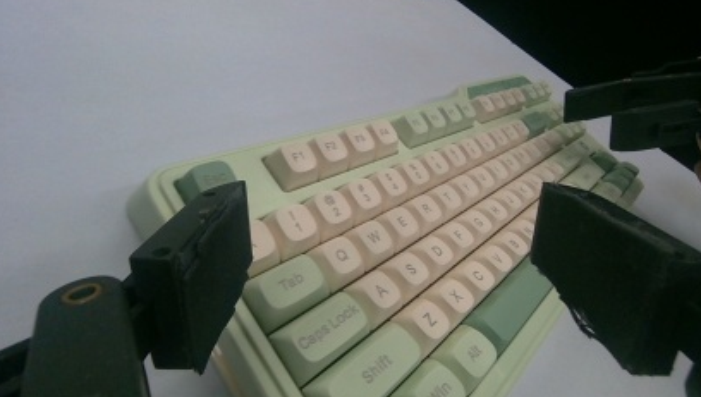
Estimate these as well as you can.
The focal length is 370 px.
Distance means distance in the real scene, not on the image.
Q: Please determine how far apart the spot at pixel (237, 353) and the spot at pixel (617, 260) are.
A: 10.3 centimetres.
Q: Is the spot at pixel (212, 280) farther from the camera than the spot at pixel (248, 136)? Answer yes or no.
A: No.
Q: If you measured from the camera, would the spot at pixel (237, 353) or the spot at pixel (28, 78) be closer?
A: The spot at pixel (237, 353).
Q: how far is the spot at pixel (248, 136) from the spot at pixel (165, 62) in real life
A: 7.5 centimetres.
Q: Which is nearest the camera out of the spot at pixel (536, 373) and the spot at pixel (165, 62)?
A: The spot at pixel (536, 373).
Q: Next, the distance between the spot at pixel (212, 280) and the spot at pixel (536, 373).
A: 16.8 centimetres.
